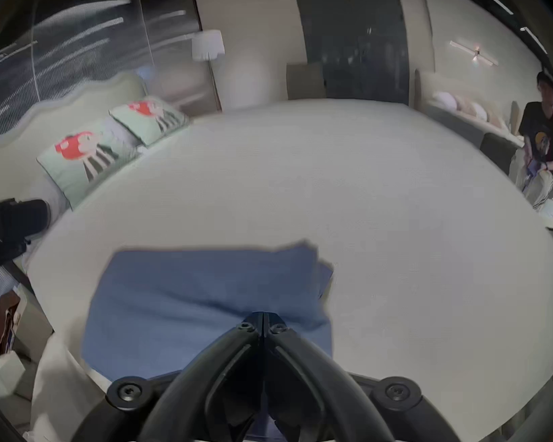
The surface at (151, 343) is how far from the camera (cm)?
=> I'd say 13 cm.
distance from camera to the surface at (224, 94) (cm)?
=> 235 cm.
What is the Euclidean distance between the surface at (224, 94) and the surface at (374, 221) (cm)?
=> Around 295 cm, point to point.
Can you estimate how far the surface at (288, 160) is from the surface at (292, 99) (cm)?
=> Just about 170 cm.
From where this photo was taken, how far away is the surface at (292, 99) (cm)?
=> It's about 167 cm away.
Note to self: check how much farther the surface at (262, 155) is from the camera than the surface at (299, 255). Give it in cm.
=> Something like 23 cm.
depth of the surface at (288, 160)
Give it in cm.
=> It's 37 cm away.
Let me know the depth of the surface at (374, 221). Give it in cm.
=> 22 cm from the camera.
